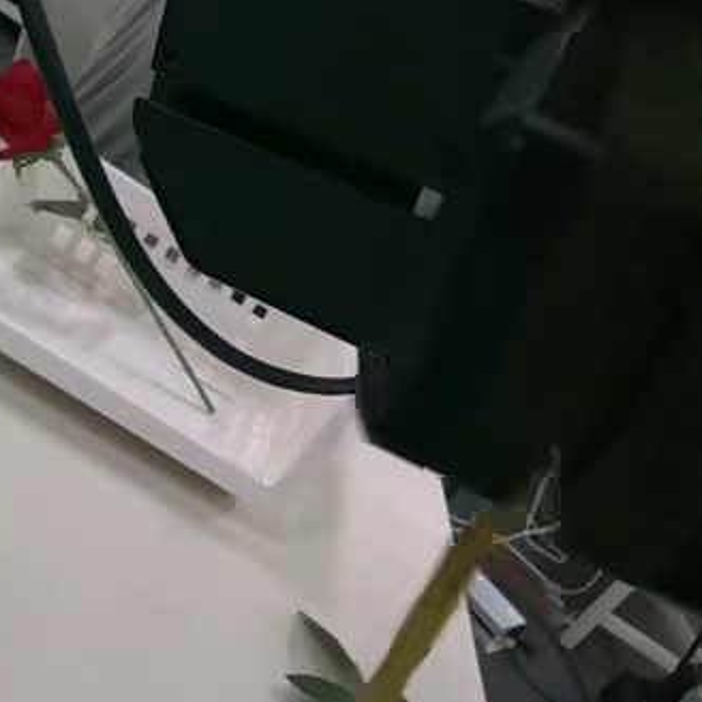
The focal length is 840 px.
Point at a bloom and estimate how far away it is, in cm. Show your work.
Location: (18, 103)
Edge pixels: (2, 75), (30, 154)
Size in the image = √((30 − 2)² + (154 − 75)²) = 84 px
Physical size ≈ 6.0 cm
Distance = focal length × physical size ÷ size in the image = 840 × 6.0 ÷ 84 = 60.0 cm
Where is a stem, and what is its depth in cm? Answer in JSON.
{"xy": [204, 403], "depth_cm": 74.3}
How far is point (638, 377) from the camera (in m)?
0.06
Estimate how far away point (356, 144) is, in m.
0.11
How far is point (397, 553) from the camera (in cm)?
74.5
